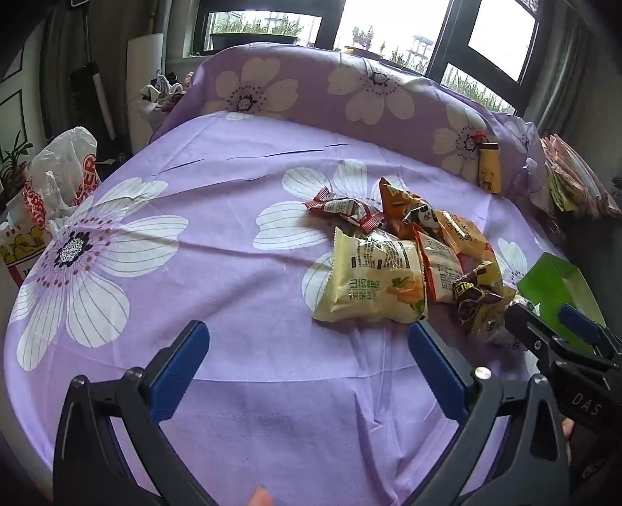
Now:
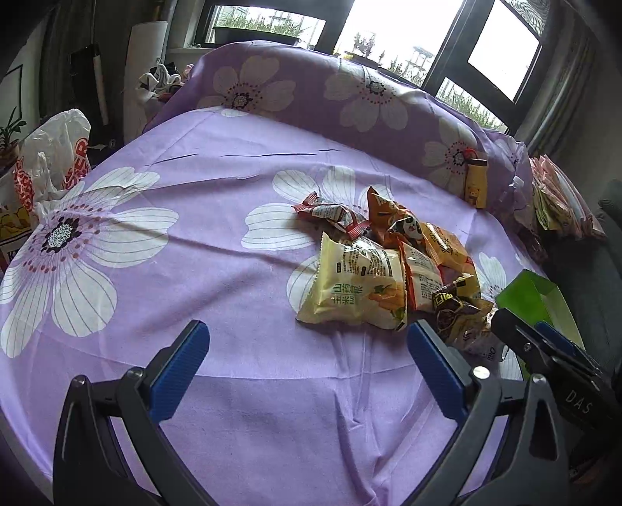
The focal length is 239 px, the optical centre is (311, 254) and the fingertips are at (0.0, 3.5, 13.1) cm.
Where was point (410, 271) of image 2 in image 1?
[428, 261]
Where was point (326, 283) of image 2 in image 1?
[341, 279]
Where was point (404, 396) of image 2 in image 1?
[426, 393]
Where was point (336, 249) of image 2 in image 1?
[350, 243]
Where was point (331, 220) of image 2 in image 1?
[344, 214]
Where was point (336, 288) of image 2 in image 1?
[352, 283]
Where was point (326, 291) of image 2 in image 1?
[342, 288]
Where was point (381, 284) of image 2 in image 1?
[398, 277]
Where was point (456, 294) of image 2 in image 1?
[477, 282]
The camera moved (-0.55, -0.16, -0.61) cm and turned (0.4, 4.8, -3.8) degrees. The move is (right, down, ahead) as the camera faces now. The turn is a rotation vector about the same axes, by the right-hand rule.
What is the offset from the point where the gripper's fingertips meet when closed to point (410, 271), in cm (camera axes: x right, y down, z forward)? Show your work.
Same point in image 1: (428, 261)
Lens distortion: small
Without the rotation = (428, 261) rotated by (-0.4, -4.8, 3.8) degrees = (403, 269)
Disparity in x = 403 - 410 = -7 px, too small to triangulate
Estimated depth: about 21.0 cm
Right of the camera: about 9.3 cm
Down from the camera: about 1.6 cm
Offset = (right, down, depth) - fingertips = (9.3, 1.6, 21.0) - (0.0, 3.5, 13.1) = (9.3, -1.9, 7.9) cm
Between the fingers? no
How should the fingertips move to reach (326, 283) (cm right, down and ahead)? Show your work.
Same point in image 1: (341, 279)
Lens distortion: small
Without the rotation = (341, 279) rotated by (-0.4, -4.8, 3.8) degrees = (319, 282)
Disparity in x = 319 - 326 = -7 px, too small to triangulate
Estimated depth: about 18.8 cm
Right of the camera = (x - centre x) * depth / focal length = (326 - 311) * 18.8 / 239 = 1.2 cm
Down from the camera = (y - centre y) * depth / focal length = (283 - 254) * 18.8 / 239 = 2.3 cm
Offset = (right, down, depth) - fingertips = (1.2, 2.3, 18.8) - (0.0, 3.5, 13.1) = (1.2, -1.2, 5.7) cm
Between the fingers? no
